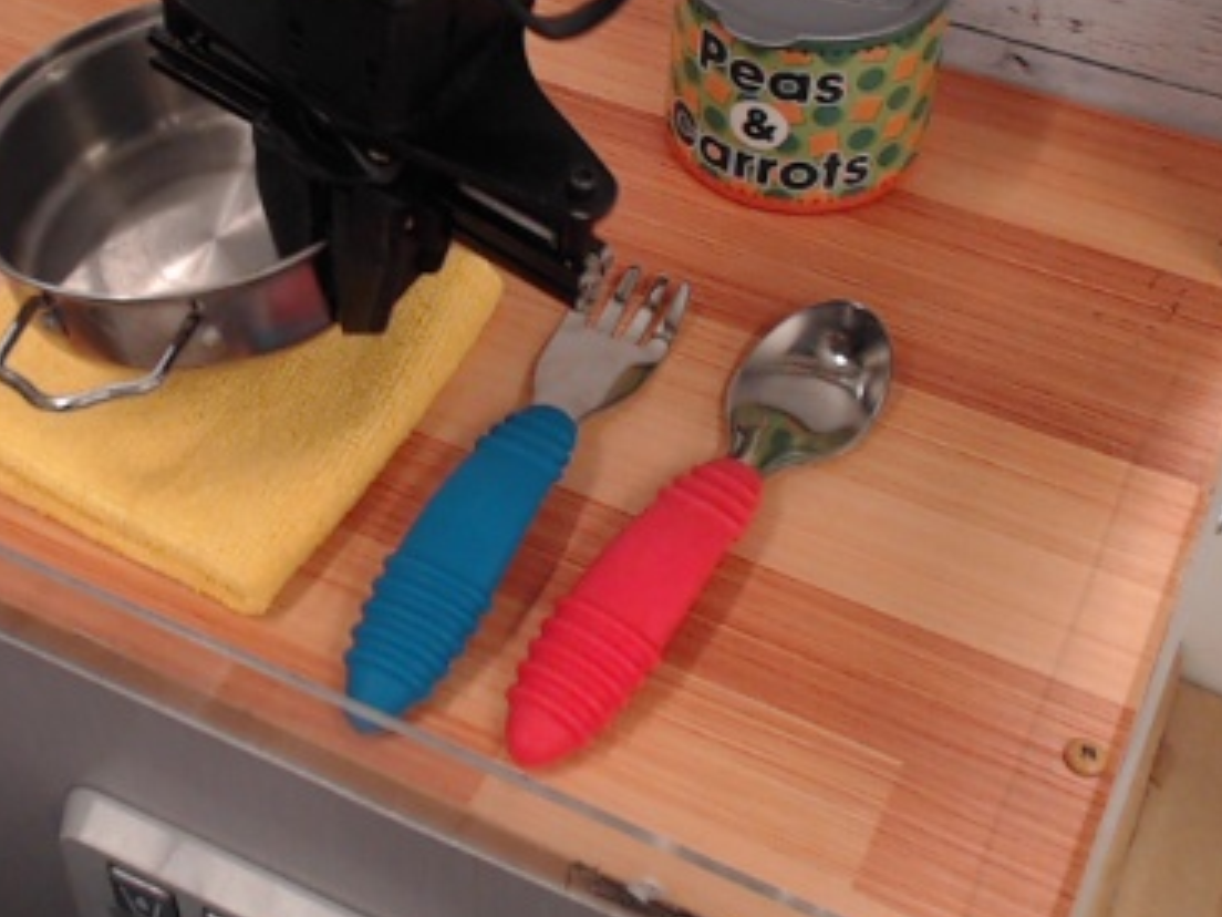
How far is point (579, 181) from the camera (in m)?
0.355
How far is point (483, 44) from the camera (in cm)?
37.2
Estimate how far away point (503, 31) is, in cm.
37.5
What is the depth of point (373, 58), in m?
0.347
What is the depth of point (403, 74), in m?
0.348
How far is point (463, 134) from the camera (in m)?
0.360
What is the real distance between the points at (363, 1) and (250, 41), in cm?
4.0
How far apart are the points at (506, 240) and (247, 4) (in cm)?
6.5
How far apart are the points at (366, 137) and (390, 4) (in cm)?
5.2
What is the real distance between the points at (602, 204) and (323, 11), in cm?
5.9
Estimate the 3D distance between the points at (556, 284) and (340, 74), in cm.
5.6
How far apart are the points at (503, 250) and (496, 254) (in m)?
0.002
